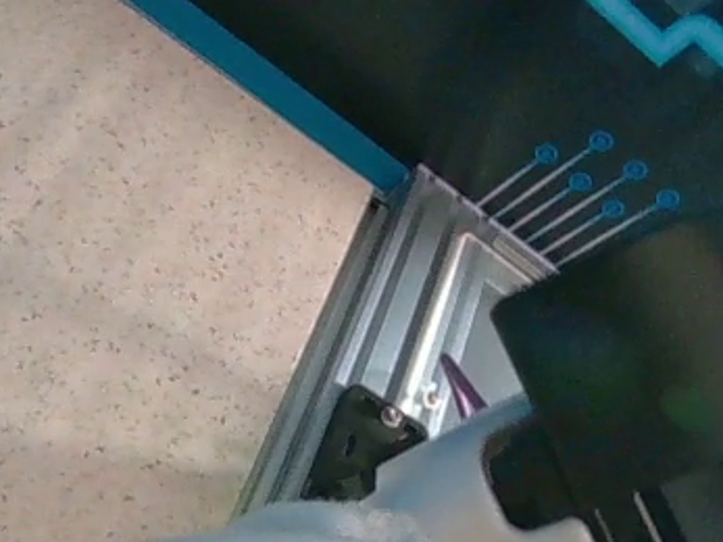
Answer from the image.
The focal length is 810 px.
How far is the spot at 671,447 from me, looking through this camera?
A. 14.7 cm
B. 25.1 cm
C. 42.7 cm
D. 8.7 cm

D

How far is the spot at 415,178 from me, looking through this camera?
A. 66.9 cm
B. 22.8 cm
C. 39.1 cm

A

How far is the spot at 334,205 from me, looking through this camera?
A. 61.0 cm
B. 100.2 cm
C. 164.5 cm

A

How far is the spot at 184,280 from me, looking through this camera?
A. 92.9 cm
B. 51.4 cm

B

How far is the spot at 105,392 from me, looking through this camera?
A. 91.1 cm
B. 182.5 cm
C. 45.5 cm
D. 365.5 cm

C

